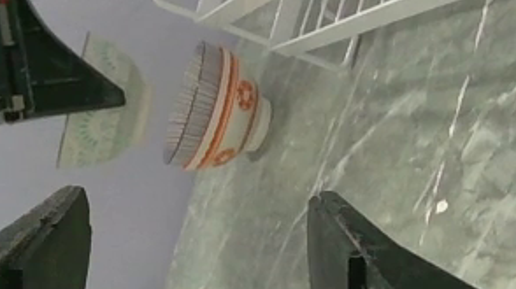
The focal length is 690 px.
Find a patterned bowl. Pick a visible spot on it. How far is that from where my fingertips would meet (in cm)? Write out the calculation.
Where the fingertips would meet: pixel (211, 195), depth ≈ 14.9 cm
Patterned bowl: pixel (222, 114), depth ≈ 55.9 cm
Ahead = object depth - fingertip depth = 55.9 - 14.9 = 41.0 cm
Right of the fingertips ≈ 0.0 cm
Down from the fingertips ≈ -1.9 cm
Total distance = √(ahead² + right² + down²) = √(41.0² + 0.0² + (-1.9)²) = 41.0 cm
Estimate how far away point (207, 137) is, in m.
0.56
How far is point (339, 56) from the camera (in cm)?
49.2
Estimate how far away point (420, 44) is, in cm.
38.3
